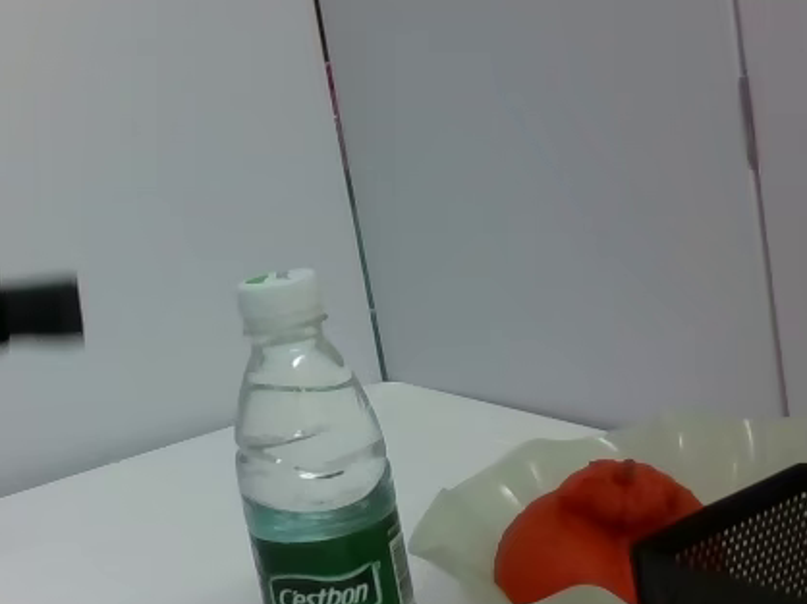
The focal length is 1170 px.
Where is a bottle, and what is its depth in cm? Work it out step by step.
Position in the image: (313, 464)
Edge pixels: (245, 517), (393, 489)
Span in pixels = √((393 - 245)² + (517 - 489)²) = 151 px
Physical span ≈ 5.7 cm
Distance from the camera = focal length · physical span / span in pixels = 1170 · 5.7 / 151 = 44.2 cm
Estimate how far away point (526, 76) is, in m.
0.728
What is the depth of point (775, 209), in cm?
59.0
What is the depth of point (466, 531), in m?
0.514
